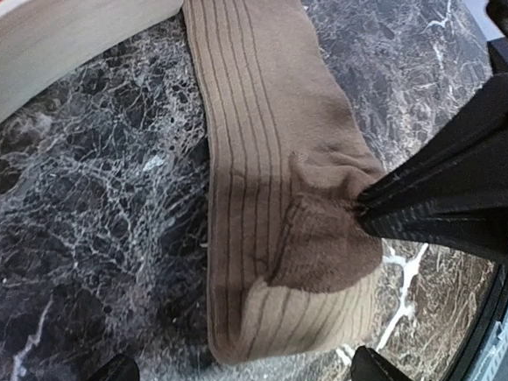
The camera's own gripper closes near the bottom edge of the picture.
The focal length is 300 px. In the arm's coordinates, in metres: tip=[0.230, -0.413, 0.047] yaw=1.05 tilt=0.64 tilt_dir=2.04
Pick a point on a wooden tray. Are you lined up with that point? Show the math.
Wooden tray: at (53, 52)
Where the gripper would land if lowered straight down: (223, 349)
Error right in the picture ≈ -0.071 m
Error up in the picture ≈ 0.114 m
Picture right, in the arm's axes = (cos(yaw), sin(yaw)) = (cos(1.05), sin(1.05)) = (0.498, 0.867)
Picture up, in the arm's axes = (-sin(yaw), cos(yaw)) = (-0.867, 0.498)
Move = error right × picture right + error up × picture up = -0.071 × (0.498, 0.867) + 0.114 × (-0.867, 0.498) = (-0.134, -0.005) m
Target = tip + move = (0.230, -0.413) + (-0.134, -0.005) = (0.096, -0.418) m
Length of the move = √((-0.134)² + (-0.005)²) = 0.134 m
Lined up (within 0.02 m)? 0.134 ≥ 0.02, so no
